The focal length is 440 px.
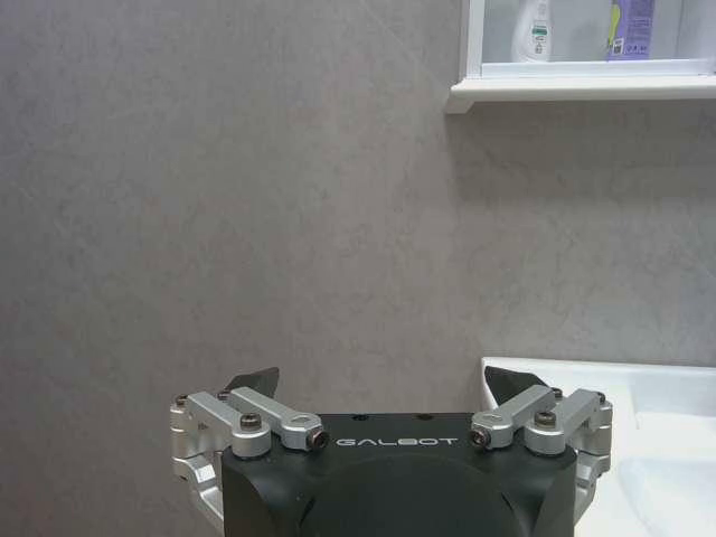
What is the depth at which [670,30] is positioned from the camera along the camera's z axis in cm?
56.9

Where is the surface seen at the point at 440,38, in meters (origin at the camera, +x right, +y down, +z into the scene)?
(0.110, -0.329, 0.609)

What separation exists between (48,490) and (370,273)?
0.729 m

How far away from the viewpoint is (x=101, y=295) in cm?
72.7

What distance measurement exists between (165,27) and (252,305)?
1.418 feet

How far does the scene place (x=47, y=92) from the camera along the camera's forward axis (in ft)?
2.191

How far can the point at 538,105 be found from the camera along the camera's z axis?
23.55 inches

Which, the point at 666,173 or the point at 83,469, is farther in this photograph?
the point at 83,469

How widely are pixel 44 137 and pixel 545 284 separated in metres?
0.802

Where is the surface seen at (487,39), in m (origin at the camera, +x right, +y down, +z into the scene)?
(0.157, -0.294, 0.545)

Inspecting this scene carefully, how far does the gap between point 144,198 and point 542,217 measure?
60.4 centimetres

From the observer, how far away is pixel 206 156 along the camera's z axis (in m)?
0.669

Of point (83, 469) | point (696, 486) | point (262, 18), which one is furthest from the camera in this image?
point (83, 469)

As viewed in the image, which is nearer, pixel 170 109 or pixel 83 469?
pixel 170 109

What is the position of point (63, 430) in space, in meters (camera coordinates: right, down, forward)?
(-0.534, 0.277, 0.785)

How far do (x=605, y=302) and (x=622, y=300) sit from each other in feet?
0.078

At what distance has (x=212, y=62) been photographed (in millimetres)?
641

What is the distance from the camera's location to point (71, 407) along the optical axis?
0.774 metres

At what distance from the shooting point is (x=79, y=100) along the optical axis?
26.24 inches

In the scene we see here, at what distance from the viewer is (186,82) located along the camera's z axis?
0.649m

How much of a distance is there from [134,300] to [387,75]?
0.534 metres

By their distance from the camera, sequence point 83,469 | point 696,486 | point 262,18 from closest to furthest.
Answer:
1. point 696,486
2. point 262,18
3. point 83,469
